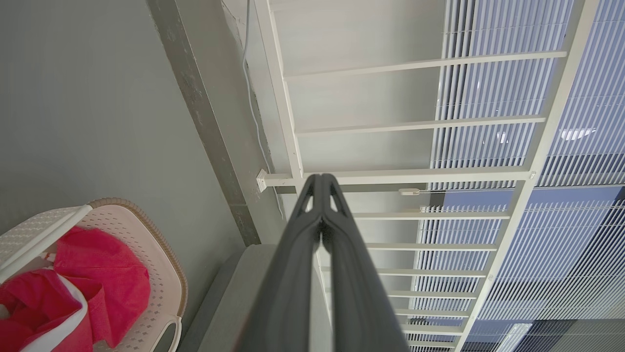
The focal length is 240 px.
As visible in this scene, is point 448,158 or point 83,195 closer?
point 83,195

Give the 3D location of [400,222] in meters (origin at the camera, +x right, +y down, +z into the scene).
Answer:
(0.426, 0.264, 1.145)

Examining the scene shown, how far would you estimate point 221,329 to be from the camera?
55.0 cm

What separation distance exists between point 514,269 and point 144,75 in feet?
5.983

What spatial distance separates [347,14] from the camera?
0.822 metres

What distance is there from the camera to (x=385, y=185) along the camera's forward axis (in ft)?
3.543

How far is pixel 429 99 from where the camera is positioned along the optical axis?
944mm

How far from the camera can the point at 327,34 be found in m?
0.864

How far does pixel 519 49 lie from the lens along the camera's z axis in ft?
2.363

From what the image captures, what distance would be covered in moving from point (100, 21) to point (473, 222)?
1389 mm

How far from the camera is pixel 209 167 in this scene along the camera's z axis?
2.495 ft

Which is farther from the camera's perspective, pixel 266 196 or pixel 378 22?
pixel 266 196

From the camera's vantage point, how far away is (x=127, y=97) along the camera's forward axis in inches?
19.42

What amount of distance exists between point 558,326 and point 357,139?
76.03 inches

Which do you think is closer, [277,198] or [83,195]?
[83,195]

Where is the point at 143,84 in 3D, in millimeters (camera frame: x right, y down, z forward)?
(-386, -190, 535)

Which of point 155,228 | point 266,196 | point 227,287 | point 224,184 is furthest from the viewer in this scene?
point 266,196

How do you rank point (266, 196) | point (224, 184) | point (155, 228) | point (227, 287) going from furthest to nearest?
1. point (266, 196)
2. point (224, 184)
3. point (227, 287)
4. point (155, 228)

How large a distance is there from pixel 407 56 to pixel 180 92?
0.773m

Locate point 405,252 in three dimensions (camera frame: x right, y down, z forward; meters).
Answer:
(0.466, 0.423, 1.183)

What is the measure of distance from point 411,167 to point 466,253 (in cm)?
49.6

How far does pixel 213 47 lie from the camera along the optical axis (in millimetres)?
686

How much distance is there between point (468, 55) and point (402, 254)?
913mm
